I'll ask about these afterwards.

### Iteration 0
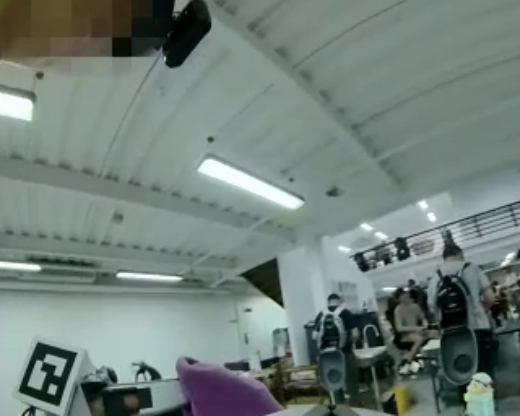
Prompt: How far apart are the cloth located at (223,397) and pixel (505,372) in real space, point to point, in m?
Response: approx 3.11 m

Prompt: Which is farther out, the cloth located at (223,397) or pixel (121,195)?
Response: Pixel (121,195) lies farther out.


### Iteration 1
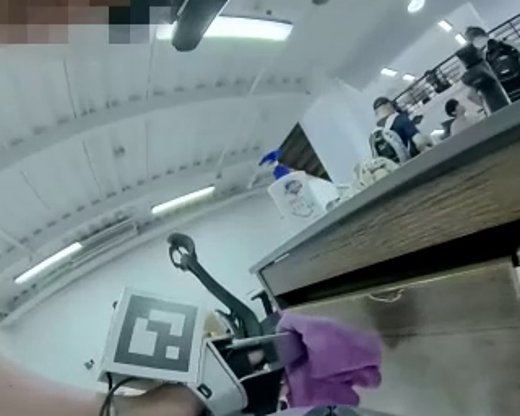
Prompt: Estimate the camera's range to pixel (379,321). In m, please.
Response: The camera is 0.23 m from pixel (379,321).


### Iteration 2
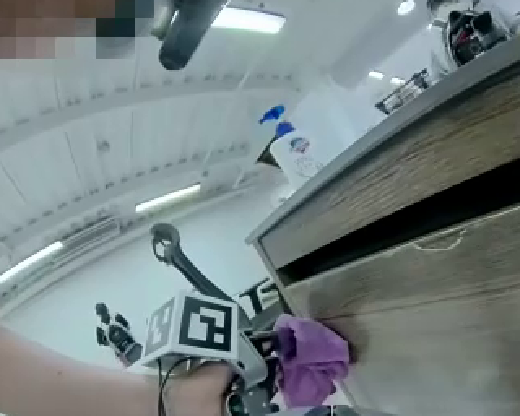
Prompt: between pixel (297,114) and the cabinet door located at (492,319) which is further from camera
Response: pixel (297,114)


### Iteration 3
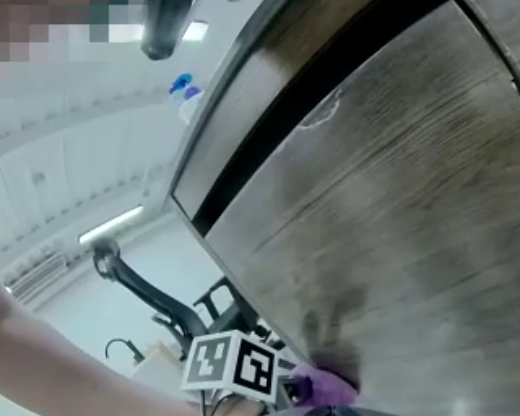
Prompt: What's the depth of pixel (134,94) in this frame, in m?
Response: About 2.82 m.

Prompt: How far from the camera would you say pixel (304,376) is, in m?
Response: About 0.30 m.

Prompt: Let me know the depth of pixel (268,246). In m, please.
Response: Approximately 0.29 m.


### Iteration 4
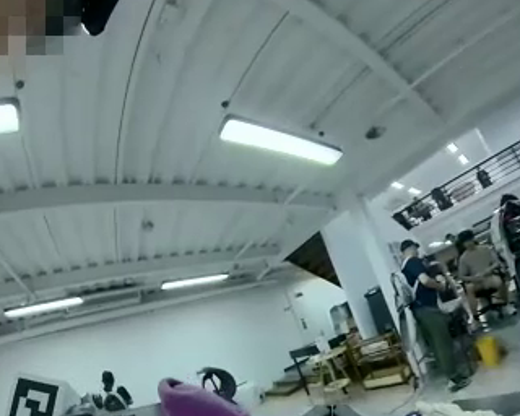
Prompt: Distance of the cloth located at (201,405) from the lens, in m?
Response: Somewhere near 0.16 m.

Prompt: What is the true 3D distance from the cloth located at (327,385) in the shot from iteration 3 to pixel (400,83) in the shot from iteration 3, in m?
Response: Around 0.36 m, point to point.

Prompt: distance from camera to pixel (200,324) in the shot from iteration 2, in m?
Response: 0.22 m, roughly.

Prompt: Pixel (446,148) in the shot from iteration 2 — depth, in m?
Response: It's roughly 0.14 m from the lens.

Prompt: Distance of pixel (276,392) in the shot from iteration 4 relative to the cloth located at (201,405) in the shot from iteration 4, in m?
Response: Best guess: 4.77 m.

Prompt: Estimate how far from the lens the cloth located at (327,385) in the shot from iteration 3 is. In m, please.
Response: Roughly 0.28 m.

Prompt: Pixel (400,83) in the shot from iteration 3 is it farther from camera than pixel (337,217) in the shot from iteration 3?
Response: No.

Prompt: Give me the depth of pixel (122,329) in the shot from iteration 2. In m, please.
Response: Its depth is about 3.20 m.

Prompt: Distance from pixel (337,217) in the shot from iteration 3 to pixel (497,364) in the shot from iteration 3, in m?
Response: About 0.23 m.

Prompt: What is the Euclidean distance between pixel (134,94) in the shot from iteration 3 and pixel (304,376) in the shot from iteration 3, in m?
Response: My estimate is 3.30 m.

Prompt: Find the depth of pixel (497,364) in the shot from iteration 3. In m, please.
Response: Pixel (497,364) in the shot from iteration 3 sits about 0.14 m away.

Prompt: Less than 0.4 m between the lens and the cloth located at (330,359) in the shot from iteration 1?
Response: Yes.

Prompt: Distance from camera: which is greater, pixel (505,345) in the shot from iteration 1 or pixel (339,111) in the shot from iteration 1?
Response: That's pixel (339,111) in the shot from iteration 1.

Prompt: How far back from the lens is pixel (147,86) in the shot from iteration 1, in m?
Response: Maybe 2.51 m.

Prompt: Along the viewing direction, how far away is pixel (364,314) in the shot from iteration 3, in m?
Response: Approximately 0.23 m.

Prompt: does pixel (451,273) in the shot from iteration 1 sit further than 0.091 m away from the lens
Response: Yes.

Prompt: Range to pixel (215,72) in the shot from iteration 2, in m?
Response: About 2.90 m from the camera.

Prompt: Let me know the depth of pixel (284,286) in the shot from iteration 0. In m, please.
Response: 4.14 m from the camera.

